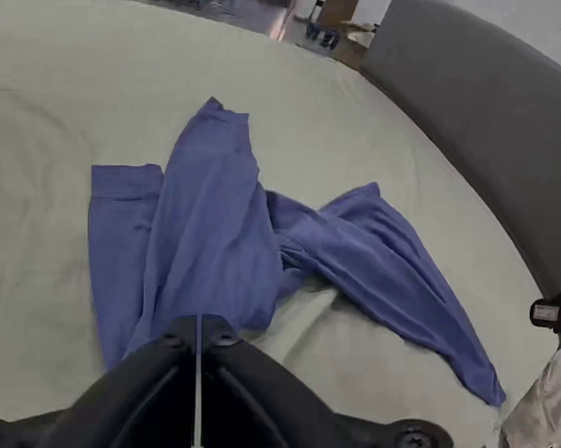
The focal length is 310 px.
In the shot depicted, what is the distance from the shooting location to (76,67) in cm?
42.2

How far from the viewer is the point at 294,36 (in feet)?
15.286

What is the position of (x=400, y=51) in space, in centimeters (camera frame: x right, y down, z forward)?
(57.8, -72.7, 119.4)

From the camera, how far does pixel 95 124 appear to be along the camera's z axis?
0.351 metres

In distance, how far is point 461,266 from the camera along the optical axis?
1.810ft

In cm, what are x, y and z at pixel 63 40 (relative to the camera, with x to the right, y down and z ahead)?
(-45.7, -40.3, 47.2)

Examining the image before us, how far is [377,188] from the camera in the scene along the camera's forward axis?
536 millimetres

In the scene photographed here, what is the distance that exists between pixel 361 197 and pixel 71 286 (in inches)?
15.58

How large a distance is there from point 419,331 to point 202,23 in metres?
1.190

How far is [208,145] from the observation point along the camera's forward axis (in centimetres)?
40.1

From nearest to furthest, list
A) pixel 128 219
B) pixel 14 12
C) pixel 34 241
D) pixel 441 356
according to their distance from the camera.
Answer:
pixel 34 241, pixel 128 219, pixel 441 356, pixel 14 12

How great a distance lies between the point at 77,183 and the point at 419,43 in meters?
1.355

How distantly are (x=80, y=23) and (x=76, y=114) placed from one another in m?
0.502

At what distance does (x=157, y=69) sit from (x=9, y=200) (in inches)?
17.23

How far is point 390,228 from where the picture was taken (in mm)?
442

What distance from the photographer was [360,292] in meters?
0.351

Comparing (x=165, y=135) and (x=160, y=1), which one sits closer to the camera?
(x=165, y=135)

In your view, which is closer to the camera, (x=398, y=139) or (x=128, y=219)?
(x=128, y=219)

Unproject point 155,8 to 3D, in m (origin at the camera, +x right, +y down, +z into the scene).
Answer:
(-0.445, -0.845, 0.930)

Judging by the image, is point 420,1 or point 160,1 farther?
point 160,1

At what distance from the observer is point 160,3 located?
120.64 inches

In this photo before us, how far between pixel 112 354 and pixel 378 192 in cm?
47.1

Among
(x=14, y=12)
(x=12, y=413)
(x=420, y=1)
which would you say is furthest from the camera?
(x=420, y=1)
